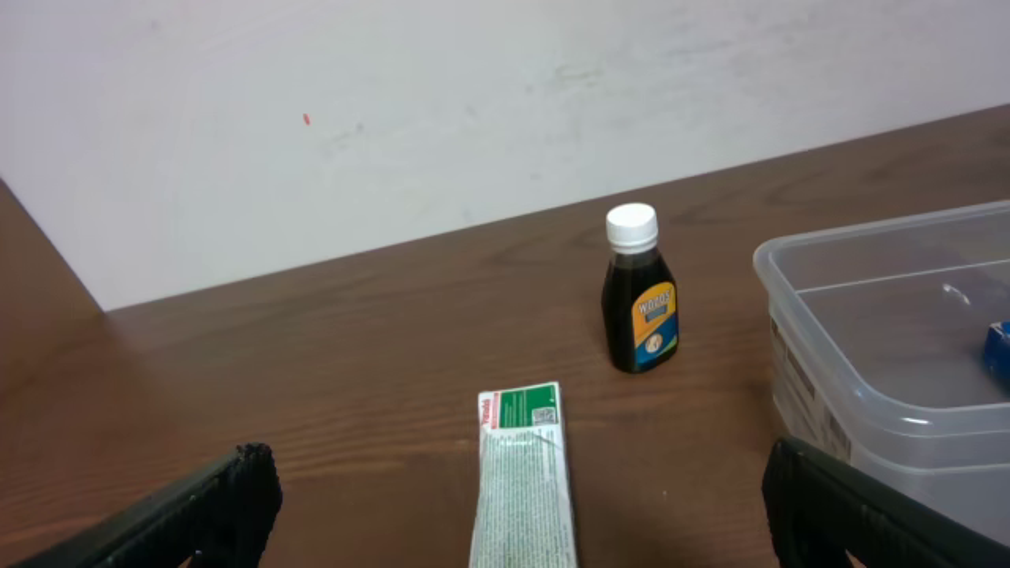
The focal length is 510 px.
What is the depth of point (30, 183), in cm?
57.7
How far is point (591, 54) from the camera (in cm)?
53.2
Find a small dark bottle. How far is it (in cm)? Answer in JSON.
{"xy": [639, 286], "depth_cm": 31.5}
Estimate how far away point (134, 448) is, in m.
0.403
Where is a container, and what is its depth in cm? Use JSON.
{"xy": [889, 289], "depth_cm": 27.8}
